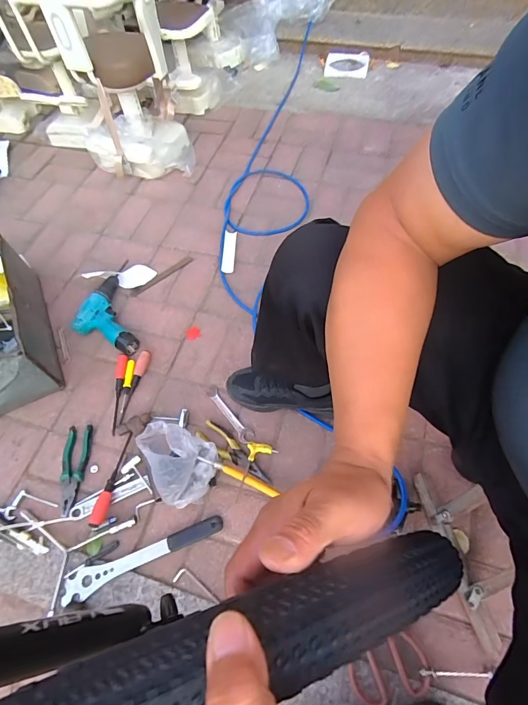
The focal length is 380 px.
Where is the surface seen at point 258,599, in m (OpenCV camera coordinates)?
(-0.003, 0.126, 0.195)

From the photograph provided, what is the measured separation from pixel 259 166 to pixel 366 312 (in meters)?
1.158

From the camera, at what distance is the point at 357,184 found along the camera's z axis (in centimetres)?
123.1

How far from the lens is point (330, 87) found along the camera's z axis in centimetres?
154.1

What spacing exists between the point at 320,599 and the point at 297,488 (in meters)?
0.076

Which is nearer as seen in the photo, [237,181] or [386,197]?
[386,197]

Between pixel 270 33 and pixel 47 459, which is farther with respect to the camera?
pixel 270 33

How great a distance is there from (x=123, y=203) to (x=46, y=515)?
95.0cm

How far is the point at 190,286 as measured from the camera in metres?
1.064

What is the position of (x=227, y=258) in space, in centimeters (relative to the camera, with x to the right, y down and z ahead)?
(-10.5, -26.9, 109.1)

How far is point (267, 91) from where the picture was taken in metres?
1.589

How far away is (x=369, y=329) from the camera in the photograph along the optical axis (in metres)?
0.314

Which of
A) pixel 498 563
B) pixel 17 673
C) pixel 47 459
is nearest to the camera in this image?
pixel 17 673

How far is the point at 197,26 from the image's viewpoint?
4.316 feet

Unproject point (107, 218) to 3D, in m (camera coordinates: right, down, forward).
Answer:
(-0.496, -0.427, 1.209)

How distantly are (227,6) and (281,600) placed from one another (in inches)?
83.73

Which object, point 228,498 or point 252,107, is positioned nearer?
point 228,498

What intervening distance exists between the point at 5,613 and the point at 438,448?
87.2 cm

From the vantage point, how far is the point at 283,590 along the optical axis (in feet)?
0.657

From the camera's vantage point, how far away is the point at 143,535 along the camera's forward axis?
0.738m

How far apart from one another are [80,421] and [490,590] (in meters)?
0.856

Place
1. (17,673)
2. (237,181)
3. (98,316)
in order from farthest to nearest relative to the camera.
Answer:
(237,181), (98,316), (17,673)

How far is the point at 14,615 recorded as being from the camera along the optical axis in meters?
0.678
